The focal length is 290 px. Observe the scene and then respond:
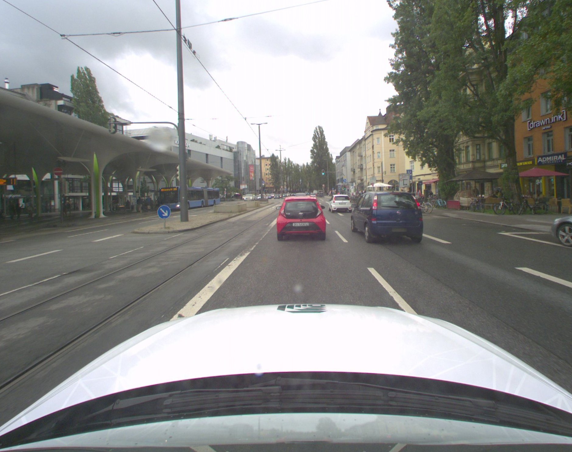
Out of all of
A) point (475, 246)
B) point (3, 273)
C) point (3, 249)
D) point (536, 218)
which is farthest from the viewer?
point (536, 218)

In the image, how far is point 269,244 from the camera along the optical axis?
900 cm

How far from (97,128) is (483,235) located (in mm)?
22843

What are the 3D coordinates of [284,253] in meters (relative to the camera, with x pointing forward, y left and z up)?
(7.62, 0.03, -0.66)

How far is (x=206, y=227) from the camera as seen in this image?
14.4 m

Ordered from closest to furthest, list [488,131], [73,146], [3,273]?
[3,273]
[488,131]
[73,146]

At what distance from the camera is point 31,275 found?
6.18 meters

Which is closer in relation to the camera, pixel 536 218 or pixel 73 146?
pixel 536 218

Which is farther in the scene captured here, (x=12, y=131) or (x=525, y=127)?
(x=525, y=127)

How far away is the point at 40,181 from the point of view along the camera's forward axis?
3677 centimetres

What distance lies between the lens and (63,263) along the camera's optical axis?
7269 mm

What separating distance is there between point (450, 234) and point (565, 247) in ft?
10.3

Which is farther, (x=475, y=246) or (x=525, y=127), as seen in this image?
(x=525, y=127)

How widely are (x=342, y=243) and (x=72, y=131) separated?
24035 millimetres

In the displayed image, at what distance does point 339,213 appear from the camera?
869 inches

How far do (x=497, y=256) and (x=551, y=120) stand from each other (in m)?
24.3

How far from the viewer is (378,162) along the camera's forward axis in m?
75.3

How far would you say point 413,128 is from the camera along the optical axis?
23.9m

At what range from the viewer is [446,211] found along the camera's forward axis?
2067 cm

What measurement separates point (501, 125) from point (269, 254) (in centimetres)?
1781

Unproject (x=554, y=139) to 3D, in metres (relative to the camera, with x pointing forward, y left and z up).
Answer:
(22.20, -21.64, 6.86)

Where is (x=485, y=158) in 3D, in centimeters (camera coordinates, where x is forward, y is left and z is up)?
(3083, -2196, 730)

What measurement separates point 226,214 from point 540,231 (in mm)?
18632
